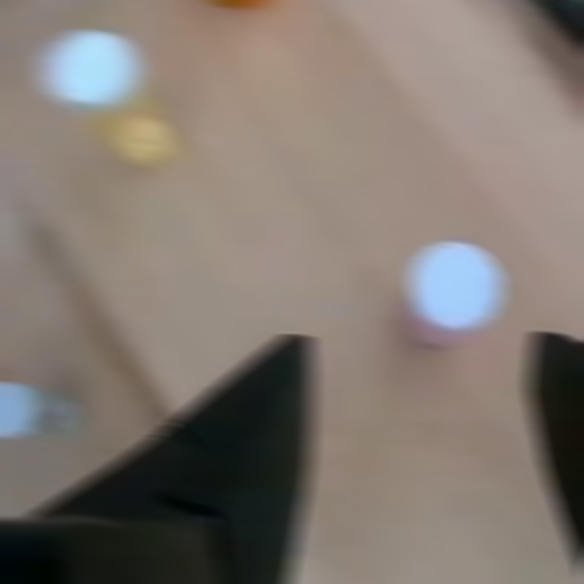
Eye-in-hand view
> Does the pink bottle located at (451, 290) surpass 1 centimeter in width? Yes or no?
yes
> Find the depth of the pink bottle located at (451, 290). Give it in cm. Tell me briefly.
20.8 centimeters or so.
